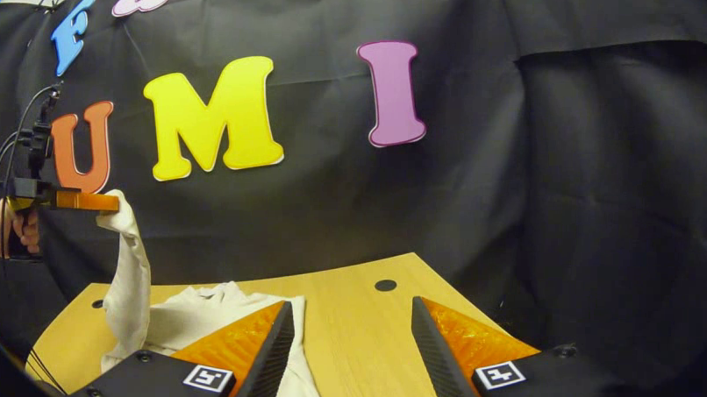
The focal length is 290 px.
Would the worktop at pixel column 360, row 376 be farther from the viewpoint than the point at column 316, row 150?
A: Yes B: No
B
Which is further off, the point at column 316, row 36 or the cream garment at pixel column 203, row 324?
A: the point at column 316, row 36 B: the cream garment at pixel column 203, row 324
A
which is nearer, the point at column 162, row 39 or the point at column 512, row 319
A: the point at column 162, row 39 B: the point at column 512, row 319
A
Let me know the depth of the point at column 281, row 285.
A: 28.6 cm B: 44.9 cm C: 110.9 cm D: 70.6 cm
D
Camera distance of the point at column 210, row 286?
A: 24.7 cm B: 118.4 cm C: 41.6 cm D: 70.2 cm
D
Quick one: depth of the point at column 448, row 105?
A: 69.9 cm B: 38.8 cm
A
